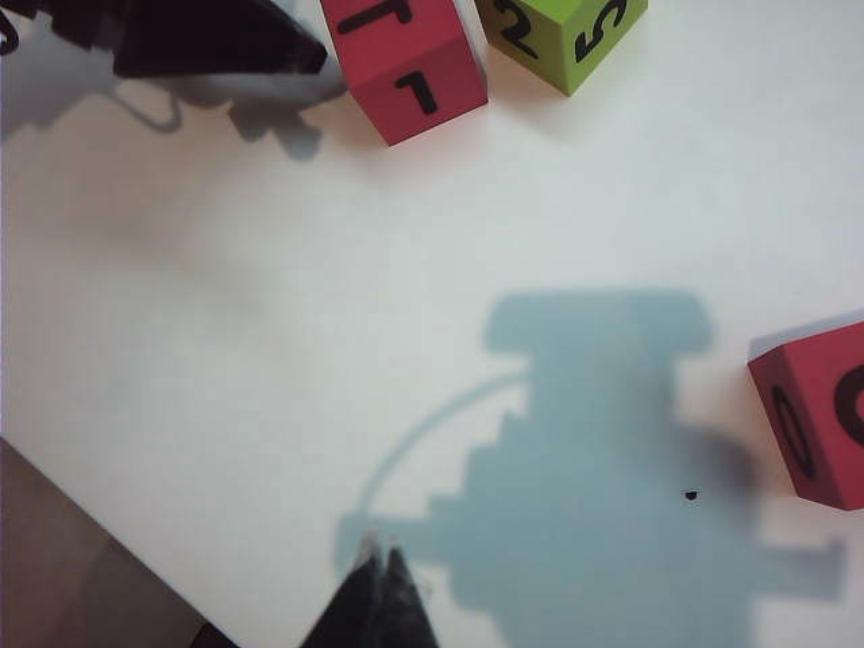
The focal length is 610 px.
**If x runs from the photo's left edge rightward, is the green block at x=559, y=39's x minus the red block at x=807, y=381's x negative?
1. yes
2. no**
1

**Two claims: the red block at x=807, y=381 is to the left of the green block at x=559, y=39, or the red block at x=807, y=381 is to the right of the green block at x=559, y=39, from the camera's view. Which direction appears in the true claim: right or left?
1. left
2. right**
2

